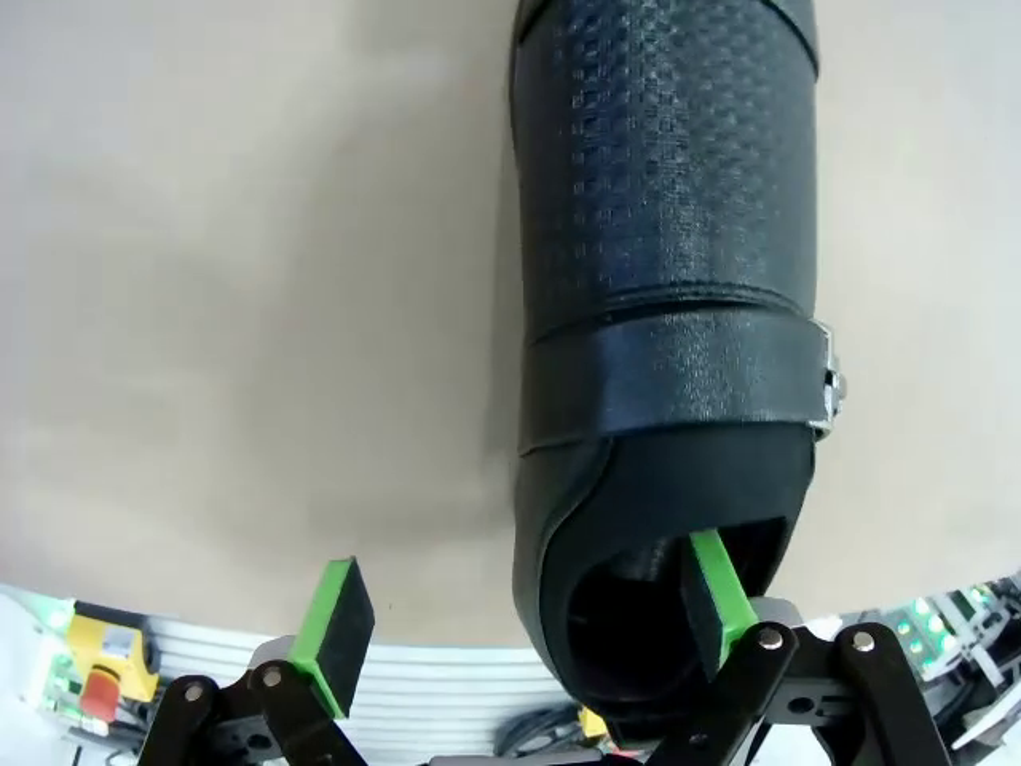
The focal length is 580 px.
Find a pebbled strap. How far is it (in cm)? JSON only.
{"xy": [710, 366], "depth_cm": 10.0}
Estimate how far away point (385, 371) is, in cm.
18.3
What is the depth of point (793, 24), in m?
0.102
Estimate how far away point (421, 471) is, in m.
0.206
